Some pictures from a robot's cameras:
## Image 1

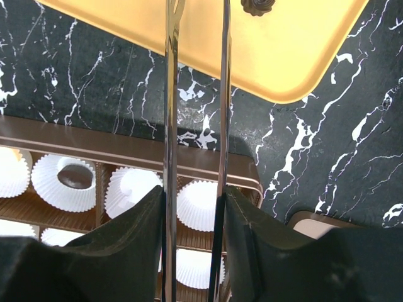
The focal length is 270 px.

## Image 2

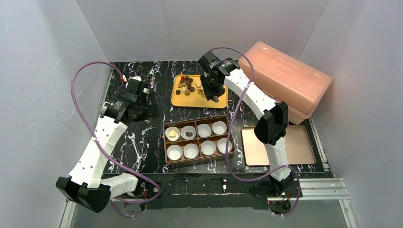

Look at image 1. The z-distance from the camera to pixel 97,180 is 26.7 cm.
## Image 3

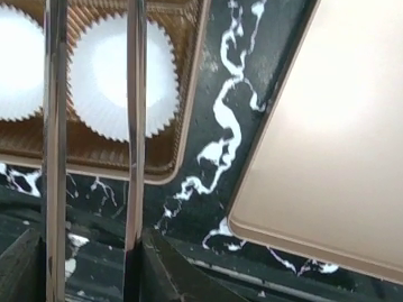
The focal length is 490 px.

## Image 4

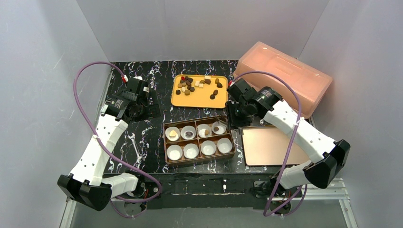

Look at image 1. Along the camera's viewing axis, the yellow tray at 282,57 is 25.5 cm out.
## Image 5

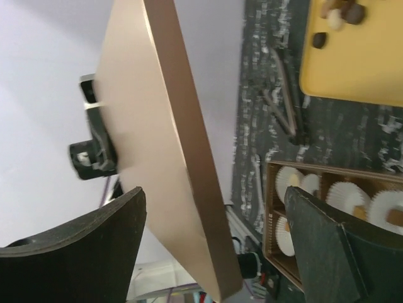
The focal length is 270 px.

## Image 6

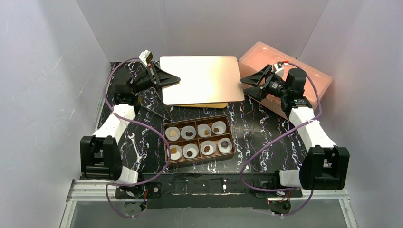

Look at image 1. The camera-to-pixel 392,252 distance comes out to 3.2 cm.
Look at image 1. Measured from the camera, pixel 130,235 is 7.8 cm away.
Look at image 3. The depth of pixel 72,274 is 40.1 cm.
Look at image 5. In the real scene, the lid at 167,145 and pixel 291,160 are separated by 45.4 cm, point to point.
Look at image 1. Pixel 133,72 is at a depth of 26.8 cm.
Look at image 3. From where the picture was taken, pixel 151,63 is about 28.5 cm away.
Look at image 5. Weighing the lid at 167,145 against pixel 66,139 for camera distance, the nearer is the lid at 167,145.
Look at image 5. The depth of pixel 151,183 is 23.6 cm.
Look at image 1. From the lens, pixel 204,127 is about 29.1 cm away.
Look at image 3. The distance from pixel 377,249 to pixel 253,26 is 18.6 cm.
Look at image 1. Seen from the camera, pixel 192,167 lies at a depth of 26.2 cm.
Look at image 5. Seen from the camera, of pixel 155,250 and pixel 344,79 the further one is pixel 155,250.
